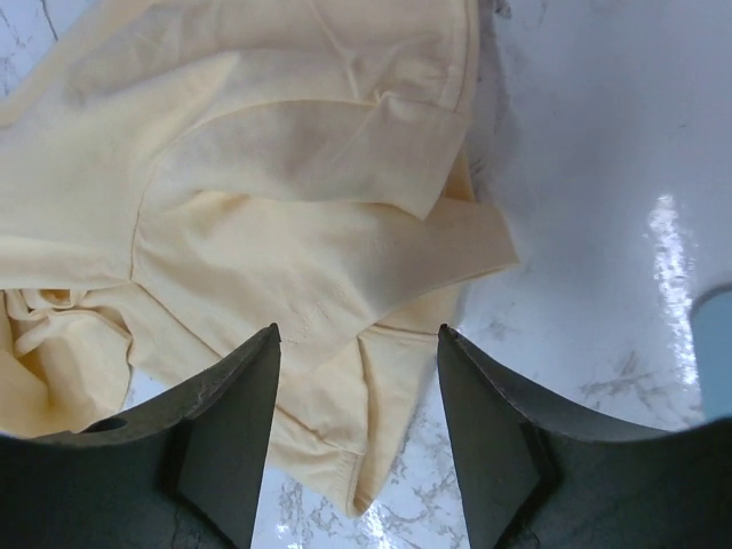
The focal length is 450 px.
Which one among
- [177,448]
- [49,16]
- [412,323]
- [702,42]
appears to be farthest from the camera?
[49,16]

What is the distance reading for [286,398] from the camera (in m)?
0.243

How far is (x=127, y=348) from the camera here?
0.974 feet

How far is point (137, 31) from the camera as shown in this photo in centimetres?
19.2

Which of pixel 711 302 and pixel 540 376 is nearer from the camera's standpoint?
pixel 711 302

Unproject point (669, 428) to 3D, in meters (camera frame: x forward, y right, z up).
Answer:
(0.161, 0.111, -0.056)

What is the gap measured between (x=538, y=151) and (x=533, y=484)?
4.89 inches

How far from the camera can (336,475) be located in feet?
0.744

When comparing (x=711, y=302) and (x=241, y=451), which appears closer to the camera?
(x=241, y=451)

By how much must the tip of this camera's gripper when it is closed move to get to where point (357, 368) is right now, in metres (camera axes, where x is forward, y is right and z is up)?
(0.058, -0.001, -0.022)

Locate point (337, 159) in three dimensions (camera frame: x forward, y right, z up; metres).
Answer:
(0.153, -0.009, 0.040)

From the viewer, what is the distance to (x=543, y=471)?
6.2cm

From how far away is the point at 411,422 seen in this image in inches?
8.32

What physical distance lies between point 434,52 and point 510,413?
13.2 cm

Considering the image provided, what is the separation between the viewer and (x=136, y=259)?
0.799ft

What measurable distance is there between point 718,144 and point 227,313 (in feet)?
0.683

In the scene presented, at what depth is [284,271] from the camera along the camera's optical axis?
0.202 m

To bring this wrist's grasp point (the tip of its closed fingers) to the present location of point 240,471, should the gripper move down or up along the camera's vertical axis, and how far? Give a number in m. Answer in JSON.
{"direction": "down", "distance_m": 0.023}

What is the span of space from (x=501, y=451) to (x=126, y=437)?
62mm

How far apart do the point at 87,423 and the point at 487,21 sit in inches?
15.28

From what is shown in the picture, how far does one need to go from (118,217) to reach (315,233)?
12.0 centimetres

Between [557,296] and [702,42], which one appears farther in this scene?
[557,296]

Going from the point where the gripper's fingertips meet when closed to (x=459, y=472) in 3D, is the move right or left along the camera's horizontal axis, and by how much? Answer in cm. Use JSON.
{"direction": "right", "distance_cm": 2.7}

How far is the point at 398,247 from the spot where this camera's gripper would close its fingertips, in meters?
0.037

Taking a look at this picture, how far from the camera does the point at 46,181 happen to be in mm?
218

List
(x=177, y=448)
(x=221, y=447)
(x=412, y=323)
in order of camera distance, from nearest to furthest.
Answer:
(x=177, y=448), (x=221, y=447), (x=412, y=323)

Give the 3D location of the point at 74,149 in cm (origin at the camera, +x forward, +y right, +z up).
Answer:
(20.1, -13.1, 5.7)
